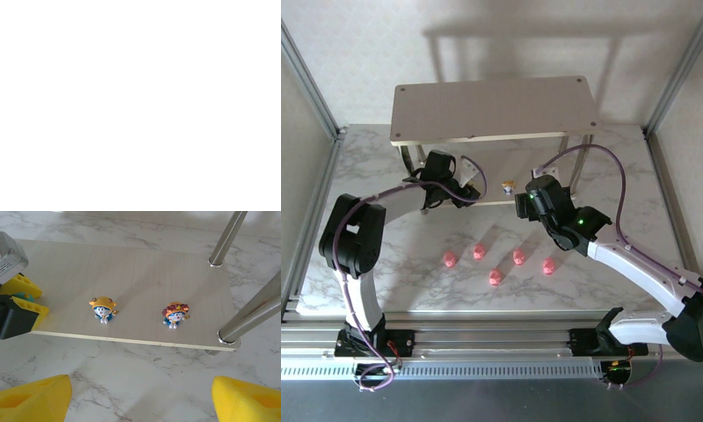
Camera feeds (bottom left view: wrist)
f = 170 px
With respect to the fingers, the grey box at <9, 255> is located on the left.
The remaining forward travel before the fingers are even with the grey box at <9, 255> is 12.1 cm.
